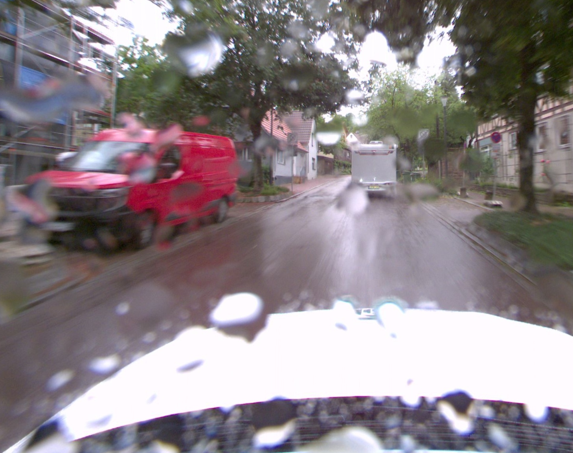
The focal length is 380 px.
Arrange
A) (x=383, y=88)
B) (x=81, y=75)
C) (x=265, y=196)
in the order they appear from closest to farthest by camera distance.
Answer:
(x=265, y=196)
(x=81, y=75)
(x=383, y=88)

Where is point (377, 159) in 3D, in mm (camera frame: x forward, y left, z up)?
(17526, -4352, 3102)

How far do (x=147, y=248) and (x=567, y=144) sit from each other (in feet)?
45.5

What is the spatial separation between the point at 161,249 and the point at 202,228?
238 cm

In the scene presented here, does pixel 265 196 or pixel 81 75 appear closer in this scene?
pixel 265 196

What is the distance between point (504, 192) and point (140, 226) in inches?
586

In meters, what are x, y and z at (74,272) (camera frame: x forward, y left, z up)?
(6.45, 2.95, -0.58)

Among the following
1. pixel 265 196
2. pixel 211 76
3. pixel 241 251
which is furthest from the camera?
pixel 265 196

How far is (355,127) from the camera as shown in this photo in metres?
29.4

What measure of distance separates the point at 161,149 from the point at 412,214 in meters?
7.41

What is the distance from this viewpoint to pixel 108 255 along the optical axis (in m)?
7.75

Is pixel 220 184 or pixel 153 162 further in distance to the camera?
pixel 220 184

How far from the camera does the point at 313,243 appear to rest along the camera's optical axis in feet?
25.2

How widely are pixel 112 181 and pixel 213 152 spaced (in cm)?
344

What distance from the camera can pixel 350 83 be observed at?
1312 centimetres

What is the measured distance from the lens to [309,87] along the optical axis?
47.8ft

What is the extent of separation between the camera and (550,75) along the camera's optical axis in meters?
8.59

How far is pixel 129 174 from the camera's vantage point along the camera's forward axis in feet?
25.9

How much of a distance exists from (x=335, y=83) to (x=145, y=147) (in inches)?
315

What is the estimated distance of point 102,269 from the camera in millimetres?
6802

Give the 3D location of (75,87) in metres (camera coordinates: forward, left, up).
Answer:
(21.39, 10.57, 7.18)

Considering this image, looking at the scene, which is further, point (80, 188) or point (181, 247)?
point (181, 247)

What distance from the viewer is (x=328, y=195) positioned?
769 inches
